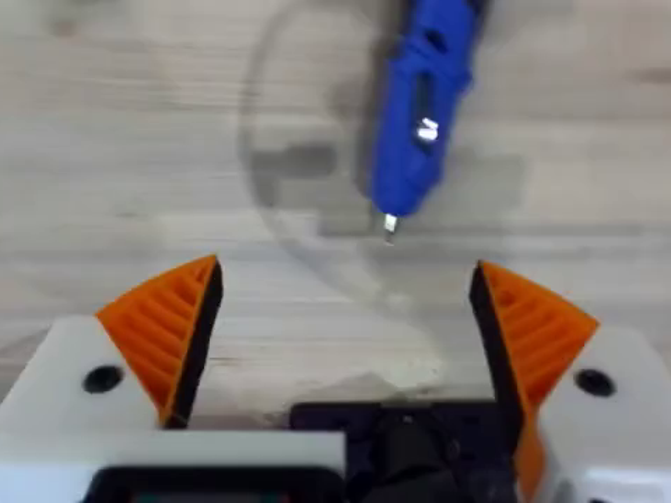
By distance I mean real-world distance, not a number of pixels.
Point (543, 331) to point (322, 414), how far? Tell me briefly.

Straight line: 328 millimeters.

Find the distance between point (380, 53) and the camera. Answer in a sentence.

I'd estimate 341 millimeters.

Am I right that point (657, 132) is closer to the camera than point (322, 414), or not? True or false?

True.

